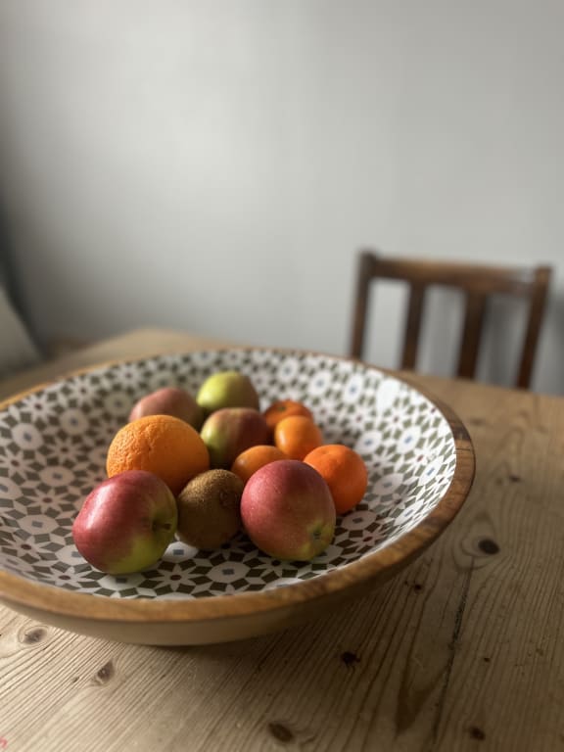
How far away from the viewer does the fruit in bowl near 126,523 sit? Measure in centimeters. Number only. 57.5
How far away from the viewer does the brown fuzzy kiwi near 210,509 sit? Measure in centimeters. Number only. 61.6
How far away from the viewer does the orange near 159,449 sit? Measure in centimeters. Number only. 65.1
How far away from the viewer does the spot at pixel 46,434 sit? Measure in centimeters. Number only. 78.5
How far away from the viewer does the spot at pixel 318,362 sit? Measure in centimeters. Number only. 91.0
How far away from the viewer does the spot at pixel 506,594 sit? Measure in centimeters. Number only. 63.6
